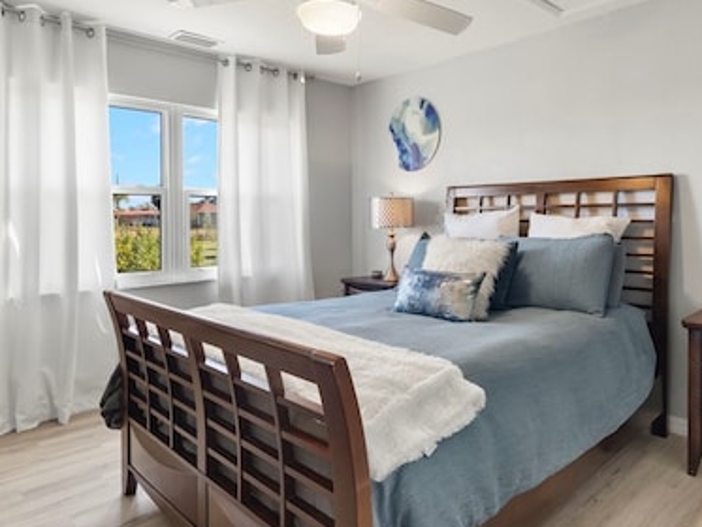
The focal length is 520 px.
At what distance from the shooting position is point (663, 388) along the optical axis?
2.78 m

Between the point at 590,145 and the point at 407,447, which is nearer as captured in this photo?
the point at 407,447

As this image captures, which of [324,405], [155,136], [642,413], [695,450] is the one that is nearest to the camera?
[324,405]

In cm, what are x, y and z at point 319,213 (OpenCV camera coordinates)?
(-25, -46, 481)

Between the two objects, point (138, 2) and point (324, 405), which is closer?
point (324, 405)

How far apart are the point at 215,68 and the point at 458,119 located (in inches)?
75.1

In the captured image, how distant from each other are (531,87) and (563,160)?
0.58m

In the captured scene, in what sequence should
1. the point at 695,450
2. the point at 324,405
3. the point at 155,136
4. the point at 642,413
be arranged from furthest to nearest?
the point at 155,136 → the point at 642,413 → the point at 695,450 → the point at 324,405

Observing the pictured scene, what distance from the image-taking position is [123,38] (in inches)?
148

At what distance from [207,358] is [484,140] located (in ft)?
8.83

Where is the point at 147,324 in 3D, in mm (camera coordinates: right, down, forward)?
(-806, 242, 2344)

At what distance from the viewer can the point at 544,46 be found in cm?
327

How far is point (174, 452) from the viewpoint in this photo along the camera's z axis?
2124 millimetres

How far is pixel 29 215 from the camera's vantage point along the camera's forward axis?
3452 mm

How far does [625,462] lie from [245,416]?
77.7 inches

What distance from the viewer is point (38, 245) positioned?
11.4 feet

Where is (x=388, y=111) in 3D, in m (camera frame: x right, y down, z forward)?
(0.35, -1.35, 4.57)

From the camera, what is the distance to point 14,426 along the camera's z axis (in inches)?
137

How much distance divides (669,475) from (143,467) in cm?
236

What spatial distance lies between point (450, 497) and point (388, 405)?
0.32 metres

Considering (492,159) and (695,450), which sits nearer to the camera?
(695,450)

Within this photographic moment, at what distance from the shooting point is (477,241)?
9.21 ft

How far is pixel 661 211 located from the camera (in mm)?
2683
